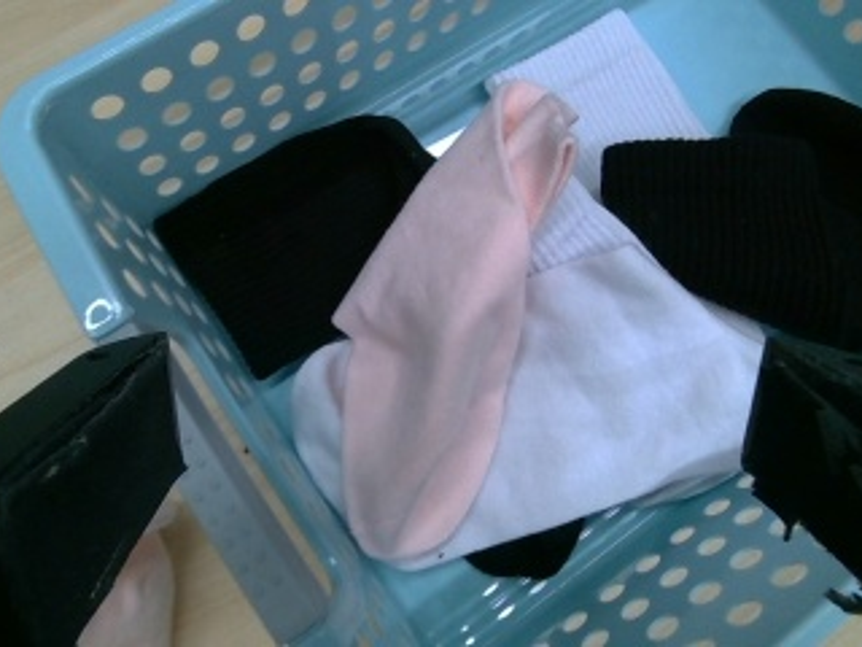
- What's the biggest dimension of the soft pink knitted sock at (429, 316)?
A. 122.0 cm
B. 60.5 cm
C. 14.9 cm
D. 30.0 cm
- C
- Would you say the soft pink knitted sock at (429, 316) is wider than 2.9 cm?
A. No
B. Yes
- B
